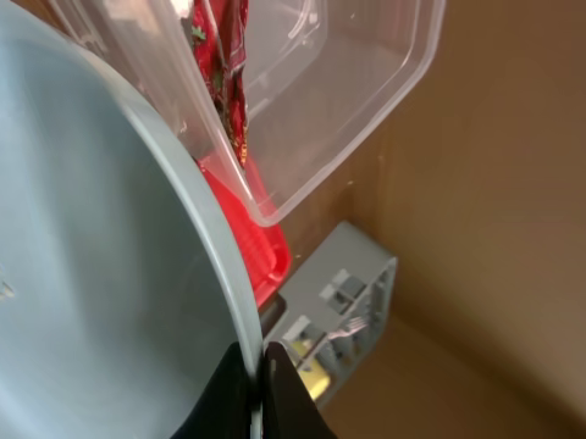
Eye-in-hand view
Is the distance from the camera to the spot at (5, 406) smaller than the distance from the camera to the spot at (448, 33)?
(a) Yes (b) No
a
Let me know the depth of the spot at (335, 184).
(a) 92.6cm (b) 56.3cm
b
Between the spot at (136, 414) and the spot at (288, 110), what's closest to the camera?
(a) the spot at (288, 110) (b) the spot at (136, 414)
b
